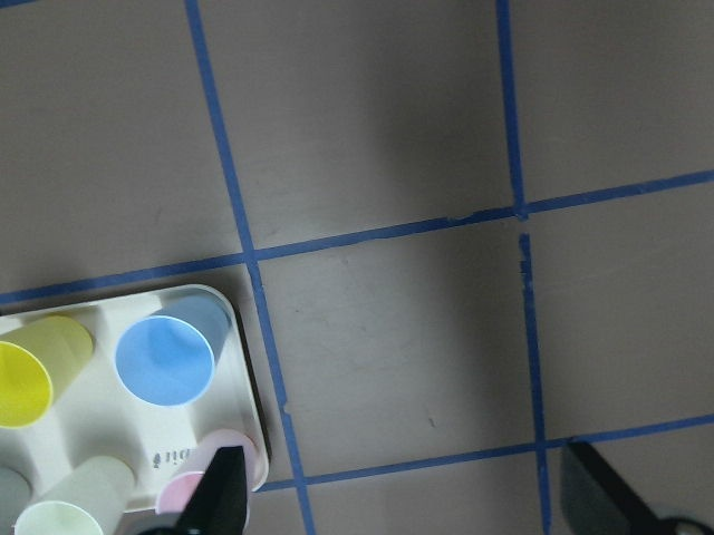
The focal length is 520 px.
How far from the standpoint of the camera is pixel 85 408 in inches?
19.46

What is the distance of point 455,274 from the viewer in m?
0.463

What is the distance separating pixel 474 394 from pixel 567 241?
0.544 feet

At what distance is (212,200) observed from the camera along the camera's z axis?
1.456 feet

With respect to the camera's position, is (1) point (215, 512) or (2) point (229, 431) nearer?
(1) point (215, 512)

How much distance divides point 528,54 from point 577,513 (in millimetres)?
372

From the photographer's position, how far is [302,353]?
1.590ft

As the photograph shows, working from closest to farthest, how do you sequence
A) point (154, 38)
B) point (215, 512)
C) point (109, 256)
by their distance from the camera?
point (215, 512) < point (154, 38) < point (109, 256)

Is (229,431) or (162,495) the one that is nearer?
(162,495)

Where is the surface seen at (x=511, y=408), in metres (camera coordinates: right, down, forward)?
(0.139, 0.137, 0.500)

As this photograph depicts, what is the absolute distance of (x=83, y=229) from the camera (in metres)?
0.450

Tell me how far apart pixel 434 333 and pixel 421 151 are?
0.165 metres

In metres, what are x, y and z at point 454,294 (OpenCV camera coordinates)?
(0.079, 0.026, 0.468)

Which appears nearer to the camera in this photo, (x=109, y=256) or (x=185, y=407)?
(x=109, y=256)

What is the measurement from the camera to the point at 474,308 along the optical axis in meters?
0.472

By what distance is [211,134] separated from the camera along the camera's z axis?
1.405ft

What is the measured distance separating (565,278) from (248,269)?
0.282 m

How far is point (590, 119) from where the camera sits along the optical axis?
42.6 centimetres

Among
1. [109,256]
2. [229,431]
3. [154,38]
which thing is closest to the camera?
[154,38]

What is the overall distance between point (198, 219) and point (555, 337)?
1.106 feet

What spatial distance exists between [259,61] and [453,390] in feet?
1.105

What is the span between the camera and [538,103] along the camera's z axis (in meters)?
0.422

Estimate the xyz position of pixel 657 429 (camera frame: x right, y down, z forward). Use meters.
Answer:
(0.284, 0.160, 0.507)
